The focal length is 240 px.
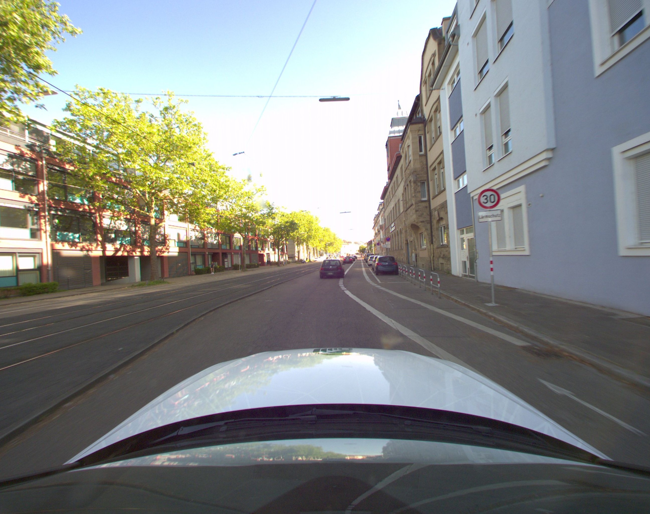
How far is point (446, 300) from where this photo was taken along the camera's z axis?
7.85m

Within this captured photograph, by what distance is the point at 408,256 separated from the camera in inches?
1198

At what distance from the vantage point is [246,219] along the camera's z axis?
3758cm

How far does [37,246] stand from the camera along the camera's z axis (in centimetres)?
1751

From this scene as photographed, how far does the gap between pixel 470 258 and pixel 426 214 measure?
7048 mm

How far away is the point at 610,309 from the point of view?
5222 mm

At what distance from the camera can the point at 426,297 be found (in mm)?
8533

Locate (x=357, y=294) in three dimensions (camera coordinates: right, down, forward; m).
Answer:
(1.10, 1.50, 9.58)

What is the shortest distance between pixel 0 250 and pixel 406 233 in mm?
33721

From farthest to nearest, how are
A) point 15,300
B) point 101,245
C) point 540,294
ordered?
point 101,245
point 15,300
point 540,294

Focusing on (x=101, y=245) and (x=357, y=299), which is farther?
(x=101, y=245)

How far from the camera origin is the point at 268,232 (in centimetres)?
5012

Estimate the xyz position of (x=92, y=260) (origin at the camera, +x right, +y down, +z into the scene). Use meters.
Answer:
(-20.61, 0.42, 21.19)

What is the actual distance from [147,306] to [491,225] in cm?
1333

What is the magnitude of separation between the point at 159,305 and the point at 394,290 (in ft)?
29.2

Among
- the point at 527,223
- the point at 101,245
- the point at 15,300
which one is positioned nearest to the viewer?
the point at 527,223

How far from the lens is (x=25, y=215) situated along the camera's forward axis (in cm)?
1924

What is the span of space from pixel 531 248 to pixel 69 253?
2975 cm

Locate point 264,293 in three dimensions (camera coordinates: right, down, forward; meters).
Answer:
(-2.79, 1.61, 10.48)

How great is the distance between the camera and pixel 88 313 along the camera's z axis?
782cm

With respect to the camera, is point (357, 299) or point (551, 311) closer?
point (551, 311)

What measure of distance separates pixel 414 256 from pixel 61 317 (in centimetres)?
2374

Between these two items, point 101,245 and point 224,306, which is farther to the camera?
point 101,245
